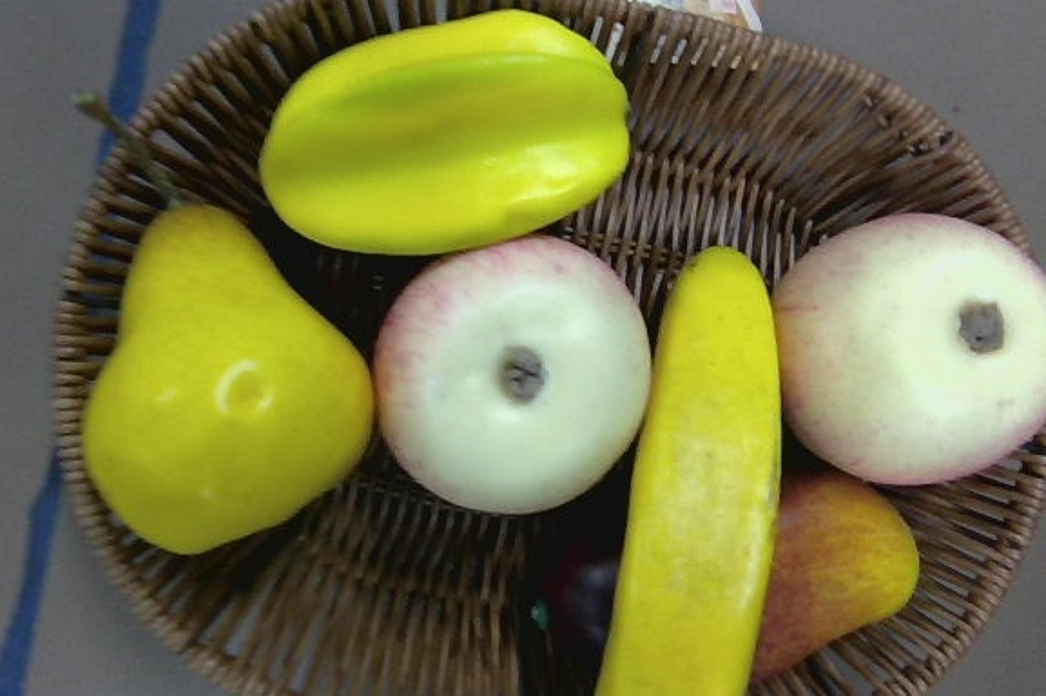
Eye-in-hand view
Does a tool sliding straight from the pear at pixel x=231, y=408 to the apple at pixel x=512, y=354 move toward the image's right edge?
yes
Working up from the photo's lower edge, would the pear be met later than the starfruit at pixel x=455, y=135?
no
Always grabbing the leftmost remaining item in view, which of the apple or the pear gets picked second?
the apple
